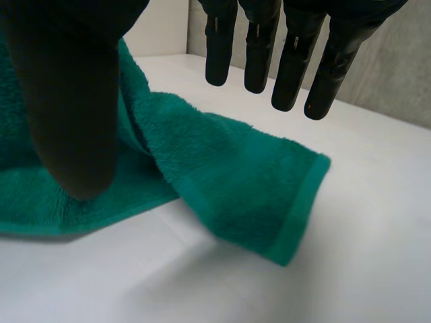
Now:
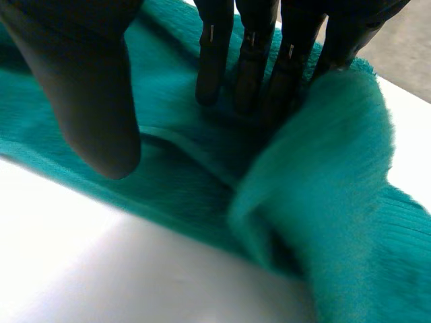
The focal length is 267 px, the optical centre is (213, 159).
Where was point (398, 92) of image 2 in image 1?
[412, 132]
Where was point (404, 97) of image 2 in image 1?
[419, 136]
